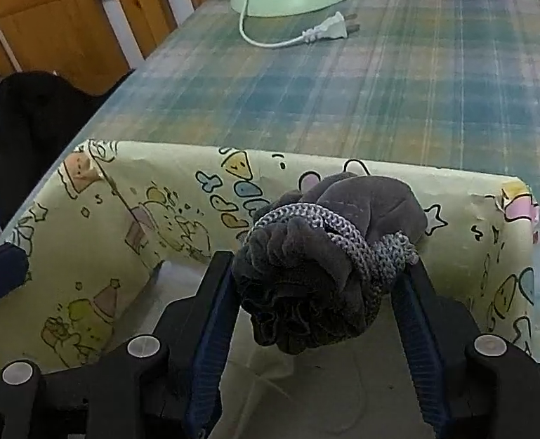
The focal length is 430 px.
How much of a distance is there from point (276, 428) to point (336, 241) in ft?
0.41

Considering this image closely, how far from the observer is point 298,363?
0.20 meters

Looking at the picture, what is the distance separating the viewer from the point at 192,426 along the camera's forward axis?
2.95 inches

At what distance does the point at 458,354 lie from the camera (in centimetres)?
7.7

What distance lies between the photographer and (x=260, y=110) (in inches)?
13.53

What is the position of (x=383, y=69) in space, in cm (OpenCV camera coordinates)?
(9.6, -12.7, 34.4)

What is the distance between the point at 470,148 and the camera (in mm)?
266

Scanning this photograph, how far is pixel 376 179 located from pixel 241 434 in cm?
13.5

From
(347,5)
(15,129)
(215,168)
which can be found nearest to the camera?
(215,168)

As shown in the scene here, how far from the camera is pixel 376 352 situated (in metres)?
0.19

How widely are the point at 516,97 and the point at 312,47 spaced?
200mm

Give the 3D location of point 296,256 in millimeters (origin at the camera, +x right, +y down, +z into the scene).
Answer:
(6, 9, 102)

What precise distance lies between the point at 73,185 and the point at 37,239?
0.03 meters

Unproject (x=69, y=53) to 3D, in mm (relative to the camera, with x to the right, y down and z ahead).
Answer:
(-455, -349, 838)

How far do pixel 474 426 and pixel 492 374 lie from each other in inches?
0.42

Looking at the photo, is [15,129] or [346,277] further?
[15,129]

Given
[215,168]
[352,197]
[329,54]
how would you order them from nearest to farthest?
[352,197] < [215,168] < [329,54]

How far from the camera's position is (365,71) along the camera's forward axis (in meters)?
0.35

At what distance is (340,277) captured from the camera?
99mm

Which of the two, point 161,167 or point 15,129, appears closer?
point 161,167

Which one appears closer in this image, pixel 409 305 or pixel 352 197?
pixel 409 305

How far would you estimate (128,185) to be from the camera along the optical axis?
201 millimetres

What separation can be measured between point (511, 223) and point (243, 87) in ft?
0.98
